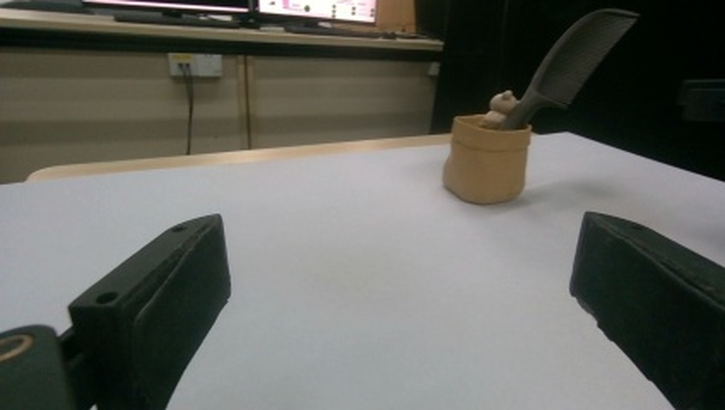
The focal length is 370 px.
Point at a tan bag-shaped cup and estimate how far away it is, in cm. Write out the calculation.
Location: (484, 169)
Endpoints: (450, 154), (524, 169)
Apparent span = √((524 − 450)² + (169 − 154)²) = 76 px
True span ≈ 7.4 cm
Depth = focal length × true span / apparent span = 370 × 7.4 / 76 = 36.0 cm
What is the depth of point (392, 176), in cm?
42.1
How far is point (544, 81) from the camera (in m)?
0.36
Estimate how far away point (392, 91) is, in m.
1.68
